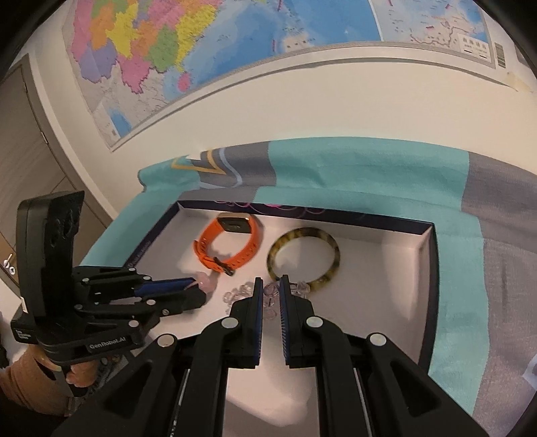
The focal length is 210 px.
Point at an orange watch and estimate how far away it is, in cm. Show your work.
Location: (230, 222)
Edge pixels: (205, 266), (254, 217)
Size in pixels = √((254 − 205)² + (266 − 217)²) = 69 px
Actual size ≈ 6.6 cm
Distance = focal length × actual size ÷ size in pixels = 210 × 6.6 ÷ 69 = 20.1 cm
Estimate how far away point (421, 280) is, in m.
0.120
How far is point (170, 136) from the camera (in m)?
0.351
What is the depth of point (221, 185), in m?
0.352
